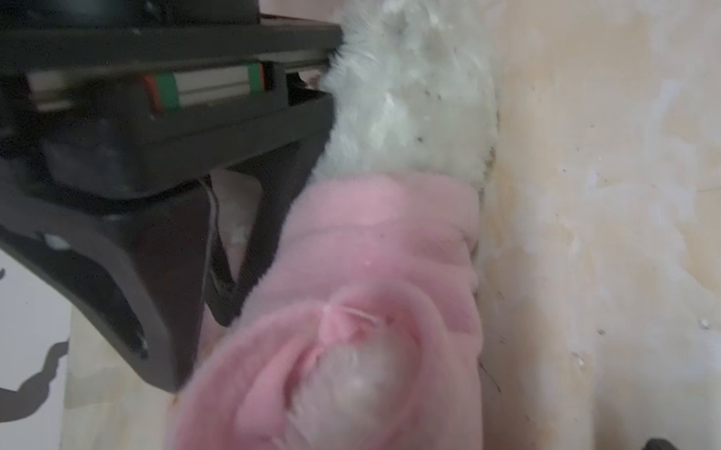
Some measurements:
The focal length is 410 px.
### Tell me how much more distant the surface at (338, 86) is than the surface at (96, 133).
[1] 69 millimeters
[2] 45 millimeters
[2]

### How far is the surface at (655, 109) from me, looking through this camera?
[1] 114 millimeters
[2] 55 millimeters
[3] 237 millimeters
[1]

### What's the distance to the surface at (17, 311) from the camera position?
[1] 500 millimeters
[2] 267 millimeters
[1]

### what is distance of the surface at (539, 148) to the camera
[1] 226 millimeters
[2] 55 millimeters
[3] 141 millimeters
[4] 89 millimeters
[3]

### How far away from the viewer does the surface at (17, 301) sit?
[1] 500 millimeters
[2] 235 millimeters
[1]

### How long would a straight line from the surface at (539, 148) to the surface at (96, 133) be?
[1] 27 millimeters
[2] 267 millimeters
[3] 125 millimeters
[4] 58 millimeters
[3]

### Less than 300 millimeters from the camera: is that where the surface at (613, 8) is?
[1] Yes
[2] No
[1]

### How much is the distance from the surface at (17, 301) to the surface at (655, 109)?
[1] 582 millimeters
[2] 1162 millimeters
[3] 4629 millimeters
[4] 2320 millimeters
[1]

